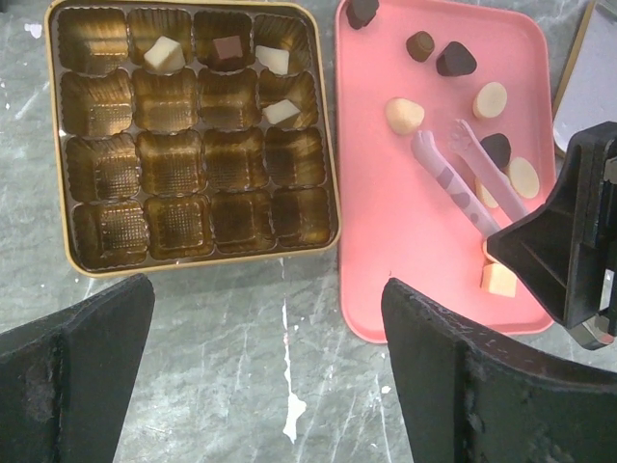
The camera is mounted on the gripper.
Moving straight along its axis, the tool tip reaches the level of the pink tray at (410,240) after 148 millimetres.
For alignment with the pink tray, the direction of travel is right.
